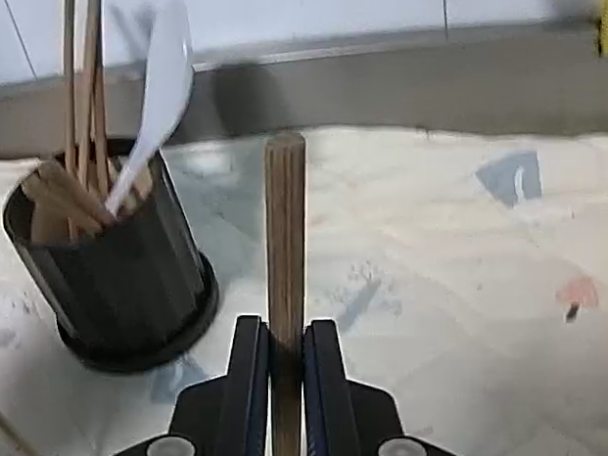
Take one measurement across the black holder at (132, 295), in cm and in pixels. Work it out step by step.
Actual size ≈ 9.5 cm
Opposite edges: (45, 295), (190, 230)
Size in pixels = √((190 − 45)² + (295 − 230)²) = 159 px
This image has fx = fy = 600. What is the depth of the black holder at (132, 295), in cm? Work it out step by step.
Depth = focal length × actual size ÷ size in pixels = 600 × 9.5 ÷ 159 = 35.8 cm
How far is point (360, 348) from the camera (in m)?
0.343
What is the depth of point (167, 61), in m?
0.330
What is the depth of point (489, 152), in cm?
40.5
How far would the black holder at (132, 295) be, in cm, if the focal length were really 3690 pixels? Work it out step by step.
Depth = focal length × actual size ÷ size in pixels = 3690 × 9.5 ÷ 159 = 220.5 cm
